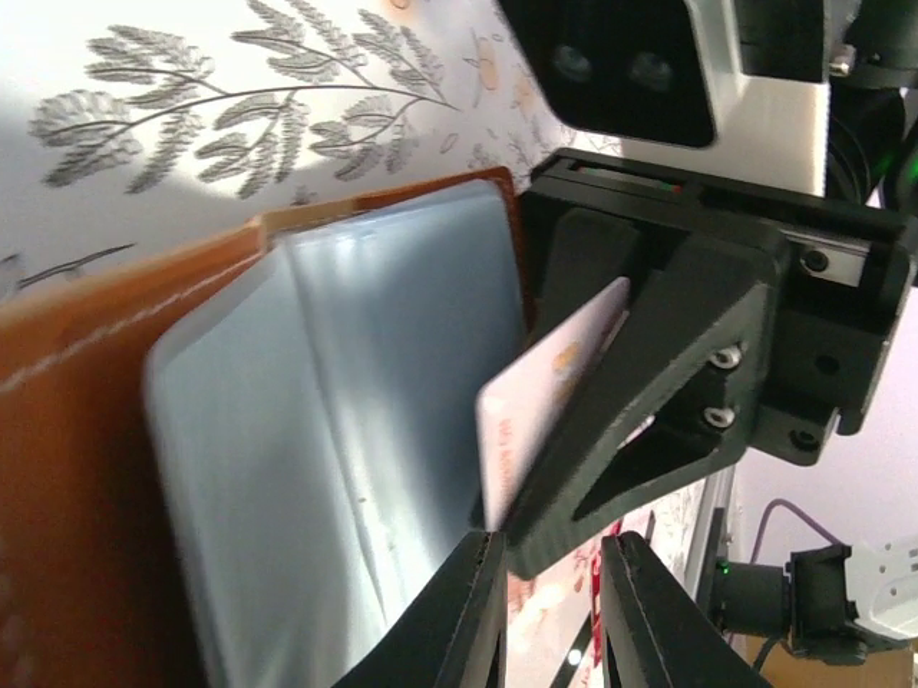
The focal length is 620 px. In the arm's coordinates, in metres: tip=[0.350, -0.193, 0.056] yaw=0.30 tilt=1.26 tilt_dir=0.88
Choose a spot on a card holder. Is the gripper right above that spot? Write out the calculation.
Card holder: pixel (63, 488)
Spot straight below the gripper: (313, 544)
Gap right in the picture ~ -0.042 m
Gap up in the picture ~ 0.014 m
Picture right, in the arm's axes = (cos(yaw), sin(yaw)) = (cos(0.30), sin(0.30)) = (0.955, 0.296)
Picture up, in the arm's axes = (-sin(yaw), cos(yaw)) = (-0.296, 0.955)
Move = gap right * picture right + gap up * picture up = -0.042 * (0.955, 0.296) + 0.014 * (-0.296, 0.955) = (-0.044, 0.001) m
Target = tip + move = (0.350, -0.193) + (-0.044, 0.001) = (0.306, -0.192) m
Distance to move = sqrt((-0.044)**2 + 0.001**2) = 0.044 m
Lined up (within 0.02 m)? 0.044 >= 0.02, so no
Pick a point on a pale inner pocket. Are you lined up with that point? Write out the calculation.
Pale inner pocket: pixel (322, 402)
Spot straight below the gripper: (313, 544)
Gap right in the picture ~ 0.001 m
Gap up in the picture ~ 0.026 m
Picture right, in the arm's axes = (cos(yaw), sin(yaw)) = (cos(0.30), sin(0.30)) = (0.955, 0.296)
Picture up, in the arm's axes = (-sin(yaw), cos(yaw)) = (-0.296, 0.955)
Move = gap right * picture right + gap up * picture up = 0.001 * (0.955, 0.296) + 0.026 * (-0.296, 0.955) = (-0.007, 0.025) m
Target = tip + move = (0.350, -0.193) + (-0.007, 0.025) = (0.343, -0.168) m
Distance to move = sqrt((-0.007)**2 + 0.025**2) = 0.026 m
Lined up (within 0.02 m)? 0.026 >= 0.02, so no
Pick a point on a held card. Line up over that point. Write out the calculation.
Held card: pixel (544, 380)
Spot straight below the gripper: (313, 544)
Gap right in the picture ~ 0.018 m
Gap up in the picture ~ 0.029 m
Picture right, in the arm's axes = (cos(yaw), sin(yaw)) = (cos(0.30), sin(0.30)) = (0.955, 0.296)
Picture up, in the arm's axes = (-sin(yaw), cos(yaw)) = (-0.296, 0.955)
Move = gap right * picture right + gap up * picture up = 0.018 * (0.955, 0.296) + 0.029 * (-0.296, 0.955) = (0.009, 0.033) m
Target = tip + move = (0.350, -0.193) + (0.009, 0.033) = (0.359, -0.160) m
Distance to move = sqrt(0.009**2 + 0.033**2) = 0.034 m
Lined up already (within 0.02 m)? 0.034 >= 0.02, so no
